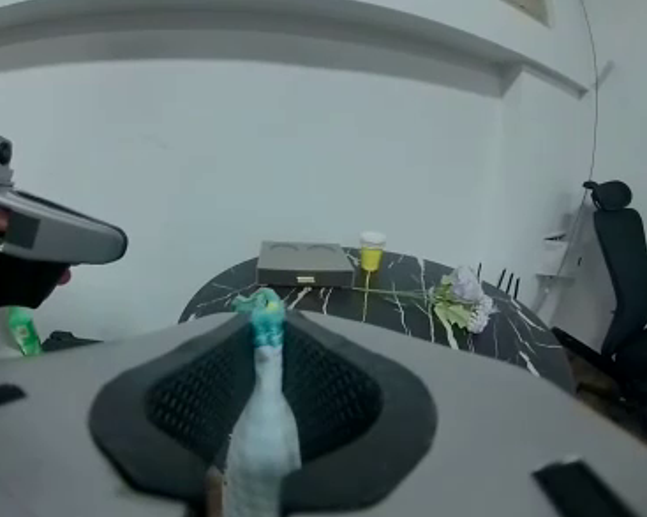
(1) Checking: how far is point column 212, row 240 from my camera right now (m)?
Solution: 0.791 meters
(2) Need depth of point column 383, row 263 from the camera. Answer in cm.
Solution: 84.7 centimeters
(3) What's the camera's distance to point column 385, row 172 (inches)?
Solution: 35.5 inches
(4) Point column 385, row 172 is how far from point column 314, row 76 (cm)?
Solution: 40.5 centimeters
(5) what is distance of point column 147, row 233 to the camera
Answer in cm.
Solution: 71.4 centimeters
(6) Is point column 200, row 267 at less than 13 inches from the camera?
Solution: no
